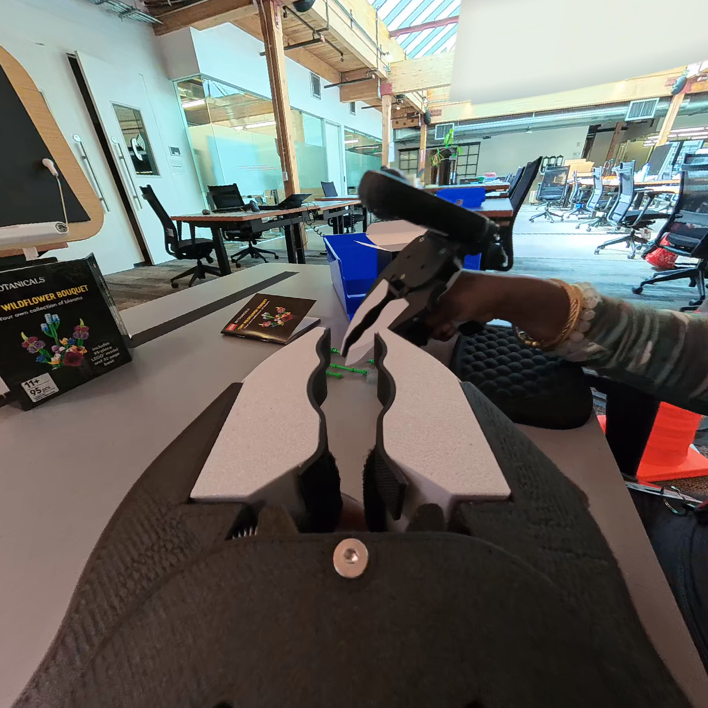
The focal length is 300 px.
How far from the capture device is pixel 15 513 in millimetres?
205

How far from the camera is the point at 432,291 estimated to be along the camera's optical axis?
25.1 cm

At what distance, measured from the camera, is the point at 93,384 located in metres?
0.350

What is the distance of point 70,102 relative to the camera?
3.552 m

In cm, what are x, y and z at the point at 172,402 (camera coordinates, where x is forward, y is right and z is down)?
(31.1, -19.0, 5.1)

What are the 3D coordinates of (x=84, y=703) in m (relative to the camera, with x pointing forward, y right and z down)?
(0.036, -0.033, 0.043)

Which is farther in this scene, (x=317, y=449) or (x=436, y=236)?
(x=436, y=236)

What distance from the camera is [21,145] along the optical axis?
0.370 m

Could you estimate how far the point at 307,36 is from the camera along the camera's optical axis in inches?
190.76

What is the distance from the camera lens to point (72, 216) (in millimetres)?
410

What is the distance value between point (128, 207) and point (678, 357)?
5748mm

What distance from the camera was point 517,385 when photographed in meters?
0.274

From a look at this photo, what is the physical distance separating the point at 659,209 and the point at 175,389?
17.140ft

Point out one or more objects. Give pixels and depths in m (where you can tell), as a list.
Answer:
- dark box [57, 329]: 0.321 m
- booklet [272, 316]: 0.461 m
- green stems [347, 368]
- blue bin [352, 268]: 0.682 m

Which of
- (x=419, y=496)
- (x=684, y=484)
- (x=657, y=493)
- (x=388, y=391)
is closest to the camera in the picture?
(x=419, y=496)

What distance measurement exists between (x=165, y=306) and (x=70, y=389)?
29.3 centimetres

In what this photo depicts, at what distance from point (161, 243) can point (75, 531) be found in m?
5.571

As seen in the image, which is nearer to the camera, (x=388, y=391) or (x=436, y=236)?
(x=388, y=391)
